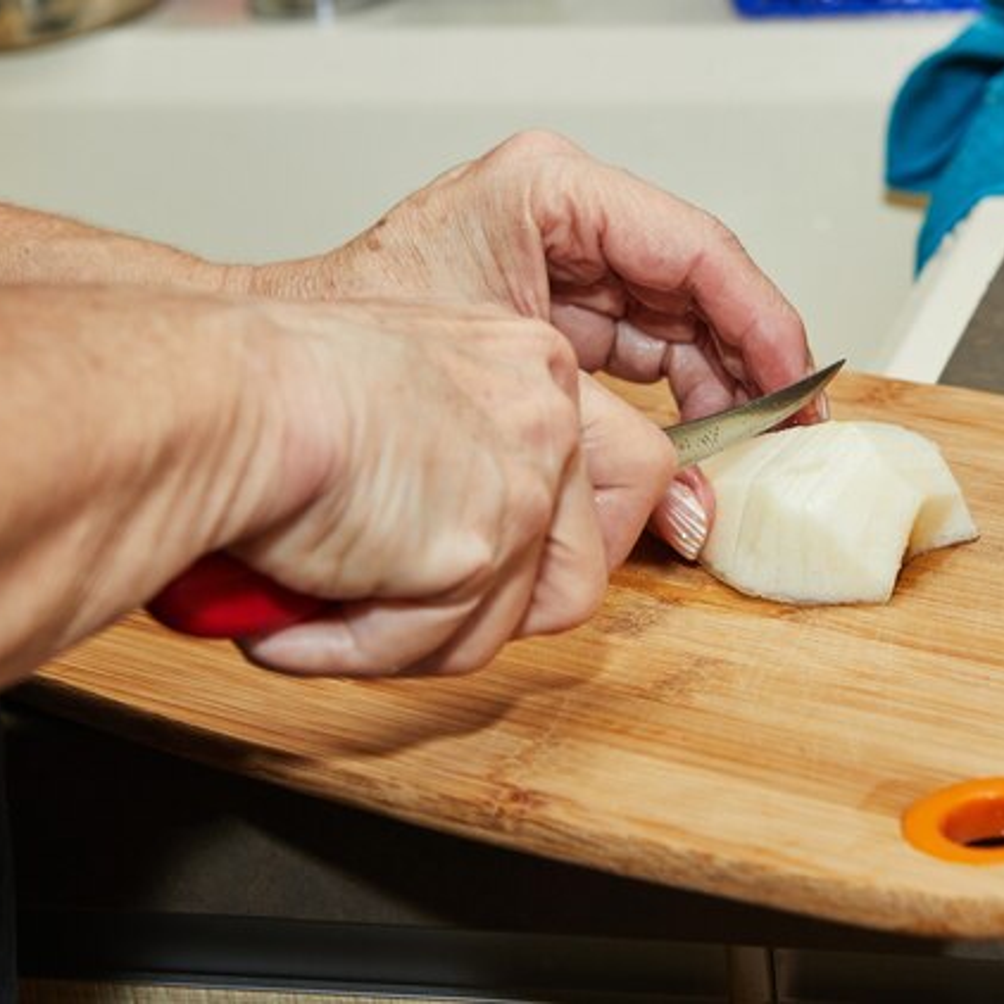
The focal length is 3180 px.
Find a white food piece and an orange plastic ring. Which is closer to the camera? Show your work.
White food piece: at (831, 510), depth ≈ 93.4 cm
Orange plastic ring: at (993, 821), depth ≈ 82.2 cm
Comparison: 82.2 < 93.4
Closer: orange plastic ring
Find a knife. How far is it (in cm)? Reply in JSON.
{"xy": [286, 607], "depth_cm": 78.4}
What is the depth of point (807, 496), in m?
0.941
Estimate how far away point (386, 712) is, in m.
0.894
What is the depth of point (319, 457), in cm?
73.9
